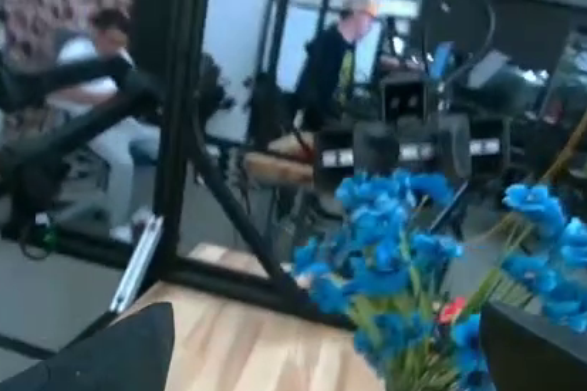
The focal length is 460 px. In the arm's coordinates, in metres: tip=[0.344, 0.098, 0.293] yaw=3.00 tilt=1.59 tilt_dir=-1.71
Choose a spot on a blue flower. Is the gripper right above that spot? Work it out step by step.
Blue flower: pixel (529, 270)
Where the gripper would land: below the image
Error right in the image ~ 0.158 m
Error up in the image ~ 0.192 m
Image right, in the arm's axes = (cos(yaw), sin(yaw)) = (cos(3.00), sin(3.00)) = (-0.990, 0.141)
Image up, in the arm's axes = (-sin(yaw), cos(yaw)) = (-0.141, -0.990)
Move = error right * image right + error up * image up = 0.158 * (-0.990, 0.141) + 0.192 * (-0.141, -0.990) = (-0.183, -0.168) m
New position = tip + move = (0.344, 0.098) + (-0.183, -0.168) = (0.161, -0.070) m
Distance to move = sqrt((-0.183)**2 + (-0.168)**2) = 0.248 m
Lined up (within 0.02 m)? 0.248 >= 0.02, so no
